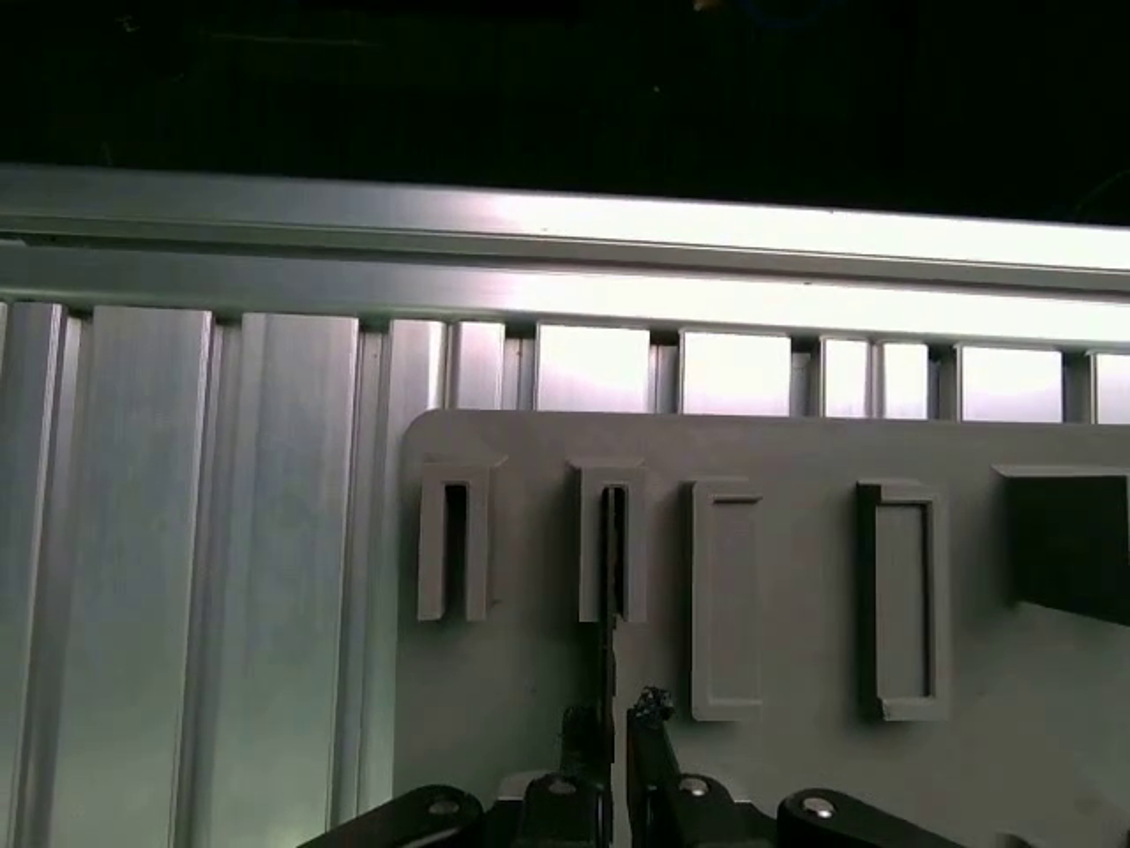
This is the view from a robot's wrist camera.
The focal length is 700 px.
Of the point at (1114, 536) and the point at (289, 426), the point at (1114, 536) is higher.
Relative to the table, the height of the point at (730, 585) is 1.5 cm.
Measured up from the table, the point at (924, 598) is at 1.6 cm.
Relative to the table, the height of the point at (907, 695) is 1.7 cm.
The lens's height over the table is 18.8 cm.
